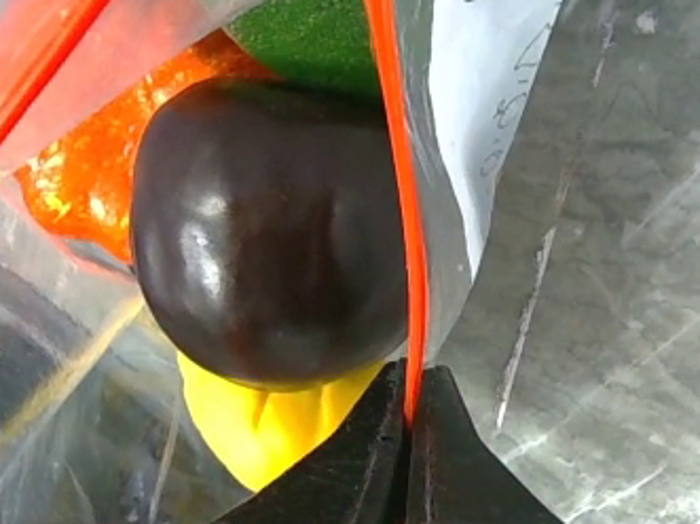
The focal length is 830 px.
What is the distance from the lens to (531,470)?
28.0 cm

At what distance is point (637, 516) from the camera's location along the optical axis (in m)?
0.255

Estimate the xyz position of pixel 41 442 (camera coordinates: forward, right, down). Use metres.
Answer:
(0.292, -0.104, 0.061)

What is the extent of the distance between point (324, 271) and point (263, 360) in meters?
0.022

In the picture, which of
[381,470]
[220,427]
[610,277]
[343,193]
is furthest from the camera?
[610,277]

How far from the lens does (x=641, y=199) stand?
216 millimetres

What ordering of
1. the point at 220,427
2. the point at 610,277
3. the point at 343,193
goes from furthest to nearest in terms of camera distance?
the point at 610,277 → the point at 220,427 → the point at 343,193

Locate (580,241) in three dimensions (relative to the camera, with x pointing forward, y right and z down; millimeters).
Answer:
(235, 67, -6)

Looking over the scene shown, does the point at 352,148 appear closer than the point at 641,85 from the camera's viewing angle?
Yes

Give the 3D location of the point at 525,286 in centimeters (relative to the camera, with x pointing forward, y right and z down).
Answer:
(25.4, 5.5, 0.8)

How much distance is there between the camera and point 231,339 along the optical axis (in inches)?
6.24

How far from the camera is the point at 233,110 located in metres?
0.161

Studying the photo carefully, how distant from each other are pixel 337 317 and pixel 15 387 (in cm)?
18.3

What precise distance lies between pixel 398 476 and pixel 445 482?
0.011 meters

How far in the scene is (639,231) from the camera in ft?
0.722

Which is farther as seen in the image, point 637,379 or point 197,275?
point 637,379

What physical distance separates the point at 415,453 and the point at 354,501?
0.020 metres

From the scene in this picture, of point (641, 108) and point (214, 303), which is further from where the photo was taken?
point (641, 108)

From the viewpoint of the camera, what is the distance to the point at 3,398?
0.295m

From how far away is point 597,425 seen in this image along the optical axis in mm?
253

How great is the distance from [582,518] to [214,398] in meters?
0.147

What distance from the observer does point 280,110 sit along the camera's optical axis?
0.160 metres

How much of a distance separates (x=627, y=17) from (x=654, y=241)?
59mm
